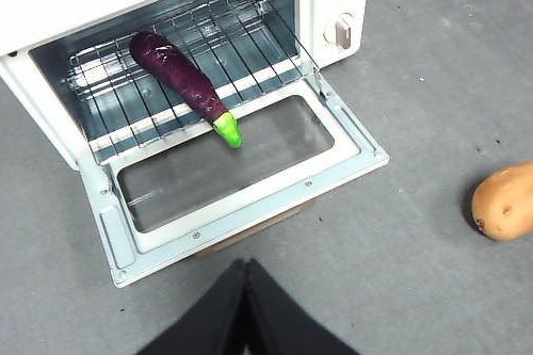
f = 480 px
width of the dark purple eggplant at (180,80)?
=> Approximately 1.3 inches
Please report the distance between the lens and the open door at (225,179).
=> Approximately 21.5 inches
distance from the oven door at (258,206) to the open door at (225,179)?
=> Approximately 3.5 inches
